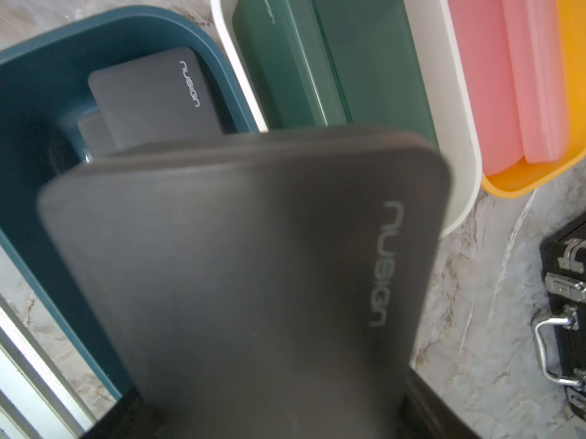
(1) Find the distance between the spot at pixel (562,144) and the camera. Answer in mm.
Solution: About 242 millimeters
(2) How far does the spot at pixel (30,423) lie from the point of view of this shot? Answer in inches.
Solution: About 8.3 inches
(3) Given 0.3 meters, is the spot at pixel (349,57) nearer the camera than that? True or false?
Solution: True
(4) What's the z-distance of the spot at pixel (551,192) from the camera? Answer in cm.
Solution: About 34.3 centimeters
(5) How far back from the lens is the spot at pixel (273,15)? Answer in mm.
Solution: About 157 millimeters
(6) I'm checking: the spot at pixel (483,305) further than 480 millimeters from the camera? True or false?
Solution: False
